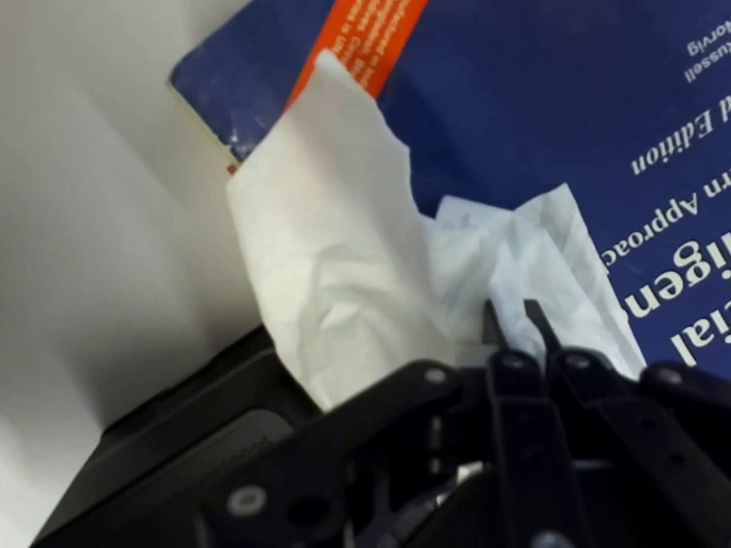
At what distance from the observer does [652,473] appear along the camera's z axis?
8.2 cm

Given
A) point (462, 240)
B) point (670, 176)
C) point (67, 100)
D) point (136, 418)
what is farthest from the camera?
point (136, 418)

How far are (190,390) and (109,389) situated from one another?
0.049m

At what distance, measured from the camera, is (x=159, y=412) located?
24.5cm

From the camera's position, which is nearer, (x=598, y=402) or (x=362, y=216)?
(x=598, y=402)

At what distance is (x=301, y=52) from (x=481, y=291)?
8.9 centimetres

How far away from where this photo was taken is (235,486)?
9.0 centimetres

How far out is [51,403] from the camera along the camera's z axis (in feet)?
0.886

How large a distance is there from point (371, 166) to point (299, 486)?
101 millimetres

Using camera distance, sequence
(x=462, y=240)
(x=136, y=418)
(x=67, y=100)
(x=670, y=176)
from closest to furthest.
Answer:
(x=462, y=240) < (x=670, y=176) < (x=67, y=100) < (x=136, y=418)

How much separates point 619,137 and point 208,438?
0.172 m

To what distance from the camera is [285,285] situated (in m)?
0.178

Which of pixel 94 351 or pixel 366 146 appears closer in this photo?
pixel 366 146

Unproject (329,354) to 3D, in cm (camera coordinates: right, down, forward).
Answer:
(-1.1, 2.5, 17.7)

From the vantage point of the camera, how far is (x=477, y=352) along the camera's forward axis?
0.152 metres

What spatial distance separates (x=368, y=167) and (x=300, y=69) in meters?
0.037

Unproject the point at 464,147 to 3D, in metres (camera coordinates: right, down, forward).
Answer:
(0.033, -0.042, 0.182)

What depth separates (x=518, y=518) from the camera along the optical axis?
0.072m

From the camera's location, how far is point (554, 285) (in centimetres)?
16.3

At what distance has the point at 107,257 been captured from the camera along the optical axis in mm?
244

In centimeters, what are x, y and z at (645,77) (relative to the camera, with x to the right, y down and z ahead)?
(9.0, -6.4, 17.4)

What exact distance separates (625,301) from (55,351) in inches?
9.54

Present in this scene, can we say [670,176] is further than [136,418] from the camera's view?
No
